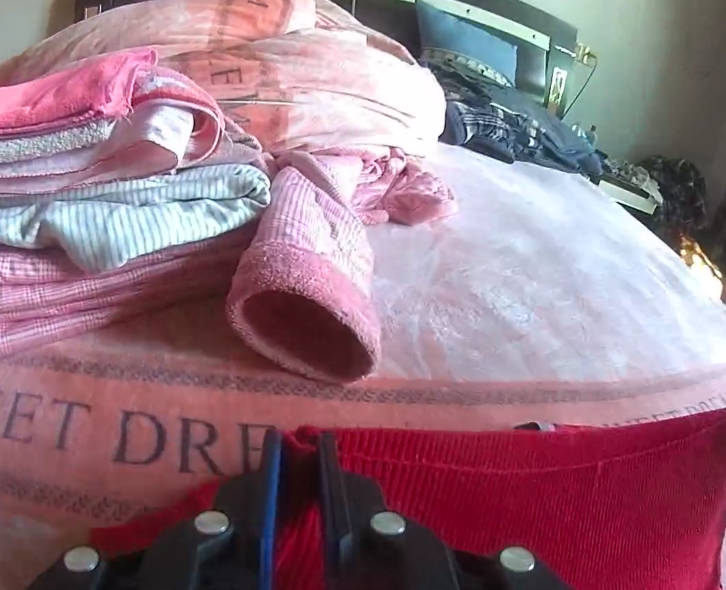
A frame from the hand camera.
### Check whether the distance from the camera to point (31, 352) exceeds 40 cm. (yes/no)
no

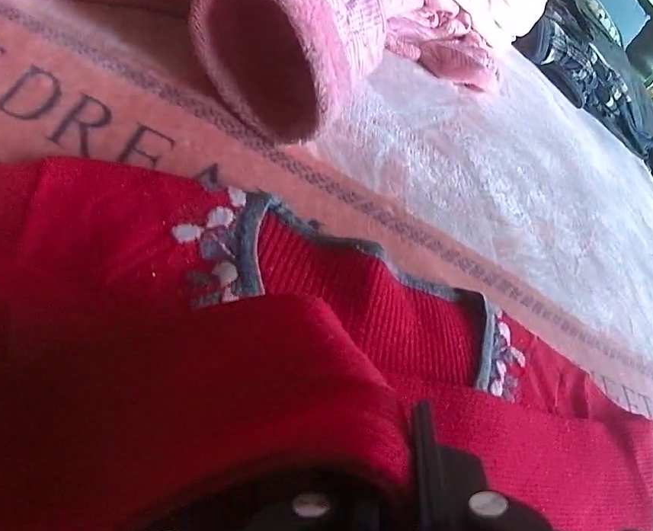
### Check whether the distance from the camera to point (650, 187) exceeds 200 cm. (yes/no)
no

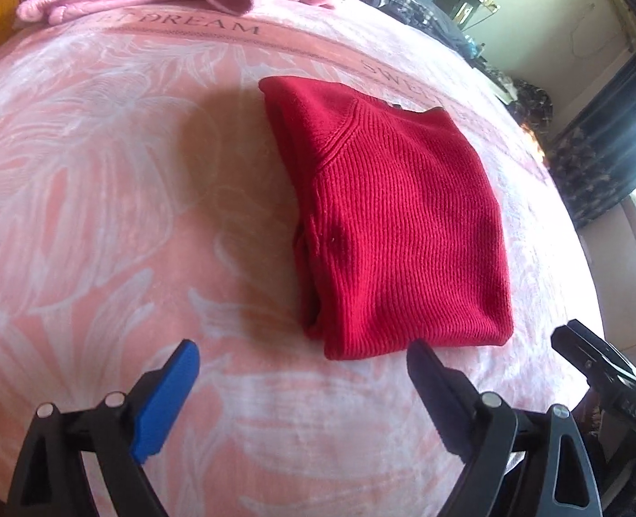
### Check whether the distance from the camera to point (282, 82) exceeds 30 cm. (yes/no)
no

